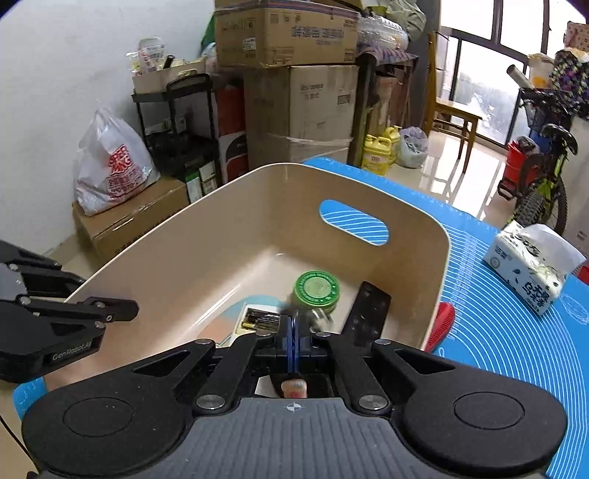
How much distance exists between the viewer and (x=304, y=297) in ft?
0.91

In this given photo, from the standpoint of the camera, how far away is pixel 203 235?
247 mm

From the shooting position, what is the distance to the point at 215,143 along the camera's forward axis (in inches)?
38.81

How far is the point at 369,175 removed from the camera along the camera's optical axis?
19.86 inches

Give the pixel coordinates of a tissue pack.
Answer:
(534, 264)

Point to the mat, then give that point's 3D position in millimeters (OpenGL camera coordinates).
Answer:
(497, 332), at (248, -89, -259)

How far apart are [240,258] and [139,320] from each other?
13.5 cm

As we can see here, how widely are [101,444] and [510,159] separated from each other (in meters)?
2.18

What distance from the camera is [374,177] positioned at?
49.9 cm

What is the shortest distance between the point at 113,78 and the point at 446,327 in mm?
1284

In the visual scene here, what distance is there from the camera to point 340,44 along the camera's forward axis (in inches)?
30.01

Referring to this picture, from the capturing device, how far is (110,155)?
0.75 metres

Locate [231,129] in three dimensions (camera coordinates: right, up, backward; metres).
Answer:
(-0.246, 0.511, -0.988)

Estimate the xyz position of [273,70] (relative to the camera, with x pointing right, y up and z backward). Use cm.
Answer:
(-6.6, 60.5, -73.4)

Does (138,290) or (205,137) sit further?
(205,137)

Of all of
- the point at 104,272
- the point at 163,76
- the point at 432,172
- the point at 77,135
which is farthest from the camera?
the point at 432,172

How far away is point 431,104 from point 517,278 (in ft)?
5.32

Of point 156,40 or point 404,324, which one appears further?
point 156,40

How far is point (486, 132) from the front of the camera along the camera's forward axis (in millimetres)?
2136
